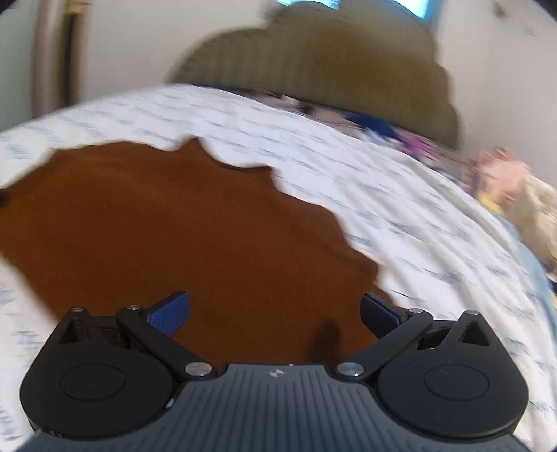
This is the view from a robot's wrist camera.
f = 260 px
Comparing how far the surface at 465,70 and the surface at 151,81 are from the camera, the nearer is the surface at 151,81.
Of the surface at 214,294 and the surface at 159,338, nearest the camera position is the surface at 159,338.
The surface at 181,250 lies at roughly 21 cm from the camera.
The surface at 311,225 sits 29 cm from the camera.
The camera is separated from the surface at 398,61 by 118 cm.
